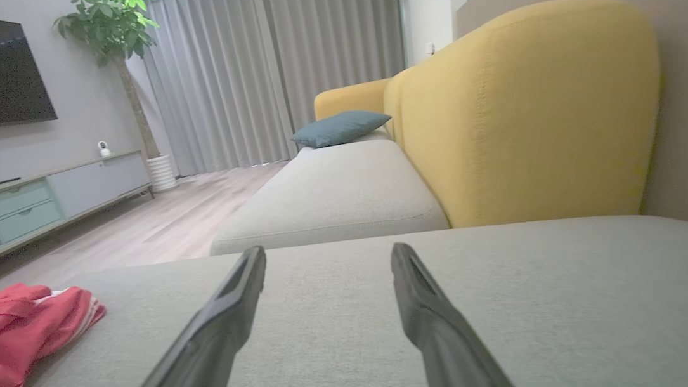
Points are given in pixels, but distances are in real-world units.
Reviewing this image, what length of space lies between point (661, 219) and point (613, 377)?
1.246ft

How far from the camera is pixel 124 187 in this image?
265.4 centimetres

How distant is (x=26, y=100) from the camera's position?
7.131ft

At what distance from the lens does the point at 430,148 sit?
879mm

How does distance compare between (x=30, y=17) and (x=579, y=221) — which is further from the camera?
(x=30, y=17)

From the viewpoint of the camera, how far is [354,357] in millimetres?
246

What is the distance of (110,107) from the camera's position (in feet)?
10.003

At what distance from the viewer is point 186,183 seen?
3.521 metres

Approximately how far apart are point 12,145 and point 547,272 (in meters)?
3.184

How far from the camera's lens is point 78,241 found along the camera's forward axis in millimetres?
2019

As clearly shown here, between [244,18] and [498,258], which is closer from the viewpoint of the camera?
[498,258]

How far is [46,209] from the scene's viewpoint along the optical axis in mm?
1935

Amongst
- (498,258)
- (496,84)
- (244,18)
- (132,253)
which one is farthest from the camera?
(244,18)

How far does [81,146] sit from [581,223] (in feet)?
11.479

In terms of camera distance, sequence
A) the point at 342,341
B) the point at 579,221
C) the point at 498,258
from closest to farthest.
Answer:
the point at 342,341 < the point at 498,258 < the point at 579,221

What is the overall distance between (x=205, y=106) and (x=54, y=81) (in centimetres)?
151.0

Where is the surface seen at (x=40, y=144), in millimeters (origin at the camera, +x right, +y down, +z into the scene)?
(-2383, -399, 2297)

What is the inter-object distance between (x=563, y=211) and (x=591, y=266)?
0.275 meters

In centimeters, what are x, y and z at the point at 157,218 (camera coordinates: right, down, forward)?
(-141.6, 18.6, 227.6)

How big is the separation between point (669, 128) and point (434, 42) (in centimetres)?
185.1

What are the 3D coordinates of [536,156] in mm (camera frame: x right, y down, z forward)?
(320, -60, 546)

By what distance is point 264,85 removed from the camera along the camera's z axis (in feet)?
12.187

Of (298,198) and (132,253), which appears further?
(132,253)
